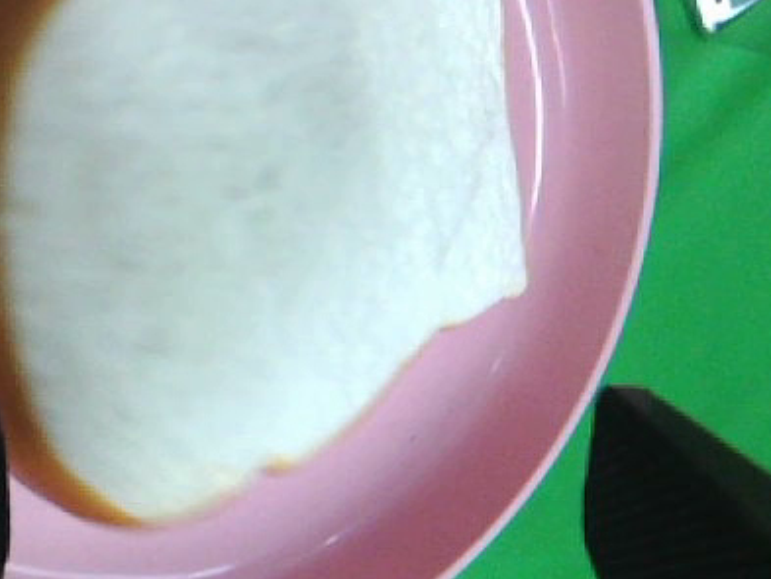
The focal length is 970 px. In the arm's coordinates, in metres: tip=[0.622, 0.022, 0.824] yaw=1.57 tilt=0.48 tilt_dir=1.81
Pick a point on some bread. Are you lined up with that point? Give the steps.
Bread: at (212, 165)
Where the gripper would land: (142, 312)
Offset right in the image: about 0.014 m
Offset up in the image: about 0.025 m
Image right, in the arm's axes = (cos(yaw), sin(yaw)) = (cos(1.57), sin(1.57)) = (0.001, 1.000)
Image up, in the arm's axes = (-sin(yaw), cos(yaw)) = (-1.000, 0.001)
Move = offset right * image right + offset up * image up = 0.014 * (0.001, 1.000) + 0.025 * (-1.000, 0.001) = (-0.025, 0.014) m
Goal = tip + move = (0.622, 0.022) + (-0.025, 0.014) = (0.597, 0.036) m
Distance to move = sqrt((-0.025)^2 + 0.014^2) = 0.029 m
Lined up (within 0.02 m)? 0.029 >= 0.02, so no
